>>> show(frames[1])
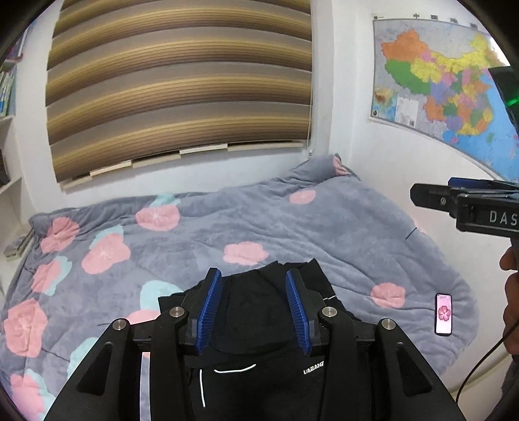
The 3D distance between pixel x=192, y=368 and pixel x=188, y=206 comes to 0.693 metres.
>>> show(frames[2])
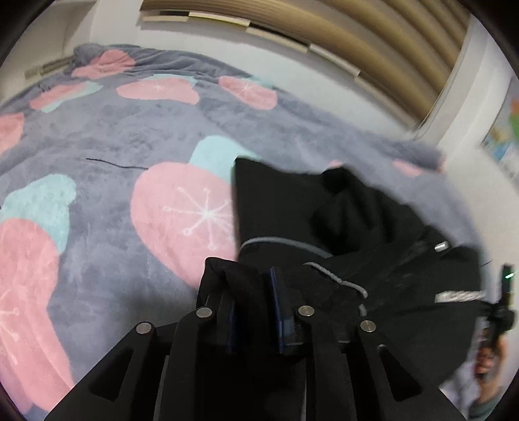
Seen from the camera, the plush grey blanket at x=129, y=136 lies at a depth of 0.253 metres.
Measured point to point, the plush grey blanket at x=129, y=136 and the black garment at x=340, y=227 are 0.328 metres apart.
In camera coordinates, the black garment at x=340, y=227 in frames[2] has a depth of 0.197 metres.
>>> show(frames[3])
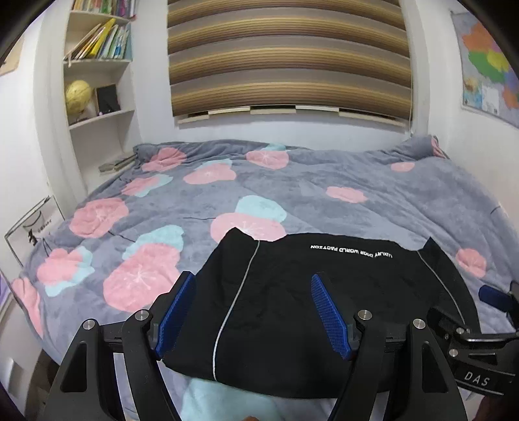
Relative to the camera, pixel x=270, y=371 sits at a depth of 0.173 metres.
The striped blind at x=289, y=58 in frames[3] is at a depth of 0.726 metres.
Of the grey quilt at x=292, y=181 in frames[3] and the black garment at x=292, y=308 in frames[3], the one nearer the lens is the black garment.
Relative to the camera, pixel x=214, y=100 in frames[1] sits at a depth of 0.749 metres.
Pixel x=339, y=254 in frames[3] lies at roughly 0.330 metres from the camera.
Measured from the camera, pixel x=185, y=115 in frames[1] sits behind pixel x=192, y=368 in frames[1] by 0.400 metres.
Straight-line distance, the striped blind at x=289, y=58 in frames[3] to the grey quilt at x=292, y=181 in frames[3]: 0.642 metres.
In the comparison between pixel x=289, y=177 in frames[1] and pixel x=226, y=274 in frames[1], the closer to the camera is pixel x=226, y=274 in frames[1].
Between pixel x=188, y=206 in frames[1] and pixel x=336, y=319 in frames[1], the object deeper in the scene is pixel x=188, y=206 in frames[1].
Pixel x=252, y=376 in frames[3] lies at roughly 0.173 metres from the camera.
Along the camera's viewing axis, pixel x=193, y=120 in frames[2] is 0.344 metres out.
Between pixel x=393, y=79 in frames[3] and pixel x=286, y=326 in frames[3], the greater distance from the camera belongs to pixel x=393, y=79 in frames[3].
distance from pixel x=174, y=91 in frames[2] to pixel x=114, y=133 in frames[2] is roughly 0.244 metres
